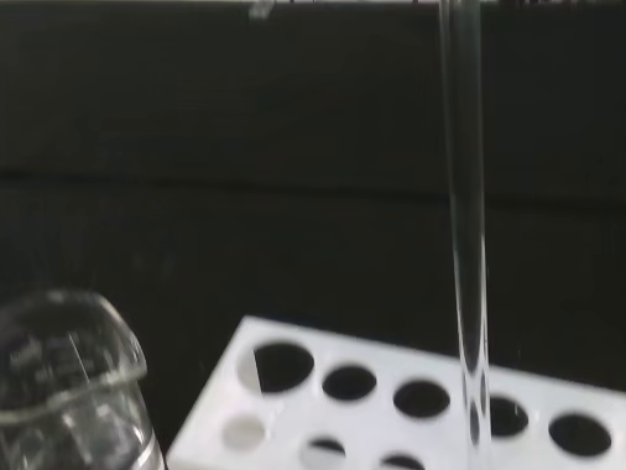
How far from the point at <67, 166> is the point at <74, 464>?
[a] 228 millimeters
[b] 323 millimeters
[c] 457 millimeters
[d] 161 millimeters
b

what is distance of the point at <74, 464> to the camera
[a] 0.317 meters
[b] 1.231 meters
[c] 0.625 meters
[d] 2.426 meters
a

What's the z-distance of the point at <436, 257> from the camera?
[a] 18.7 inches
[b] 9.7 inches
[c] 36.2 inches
a

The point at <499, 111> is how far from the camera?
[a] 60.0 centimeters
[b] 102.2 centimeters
a

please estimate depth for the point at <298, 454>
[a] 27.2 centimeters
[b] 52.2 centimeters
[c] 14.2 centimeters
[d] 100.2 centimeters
a

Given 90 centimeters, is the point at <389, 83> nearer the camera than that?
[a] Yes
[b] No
a

